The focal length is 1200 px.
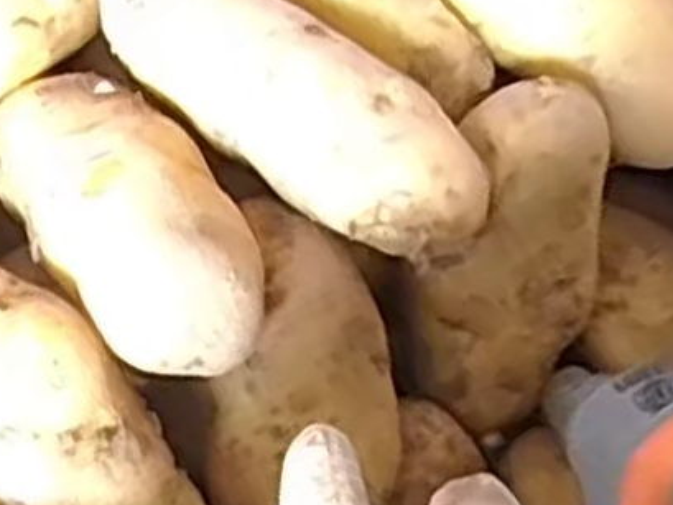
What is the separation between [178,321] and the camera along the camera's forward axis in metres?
0.40

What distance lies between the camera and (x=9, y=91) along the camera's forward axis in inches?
17.65

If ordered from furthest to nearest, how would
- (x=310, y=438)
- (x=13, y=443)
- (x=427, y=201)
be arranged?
(x=427, y=201)
(x=13, y=443)
(x=310, y=438)

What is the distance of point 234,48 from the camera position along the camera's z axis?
44.5 centimetres

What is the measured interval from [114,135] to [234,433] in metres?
0.12

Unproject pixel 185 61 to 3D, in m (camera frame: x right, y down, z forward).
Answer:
(-0.058, -0.073, 0.452)

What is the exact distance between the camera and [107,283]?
1.299 feet

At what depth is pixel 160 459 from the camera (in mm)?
394

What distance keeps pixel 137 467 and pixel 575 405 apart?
6.97 inches

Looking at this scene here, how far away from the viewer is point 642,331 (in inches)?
20.75

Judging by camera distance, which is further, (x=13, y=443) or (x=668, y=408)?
(x=668, y=408)

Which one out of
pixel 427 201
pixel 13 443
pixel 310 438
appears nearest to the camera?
pixel 310 438

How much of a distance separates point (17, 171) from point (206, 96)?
7.6cm

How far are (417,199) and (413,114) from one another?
33 mm

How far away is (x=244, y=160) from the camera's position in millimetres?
453

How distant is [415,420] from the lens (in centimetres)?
48.5

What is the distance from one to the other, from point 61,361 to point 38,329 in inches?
0.50

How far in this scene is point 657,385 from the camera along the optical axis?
0.45 m

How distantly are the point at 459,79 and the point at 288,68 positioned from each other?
0.09m

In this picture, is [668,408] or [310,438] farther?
[668,408]

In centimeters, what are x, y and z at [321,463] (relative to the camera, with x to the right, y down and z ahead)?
(-0.4, 5.3, 30.5)

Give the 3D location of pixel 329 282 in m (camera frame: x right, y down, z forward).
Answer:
(-0.003, 0.011, 0.448)

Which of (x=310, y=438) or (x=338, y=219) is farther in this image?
(x=338, y=219)
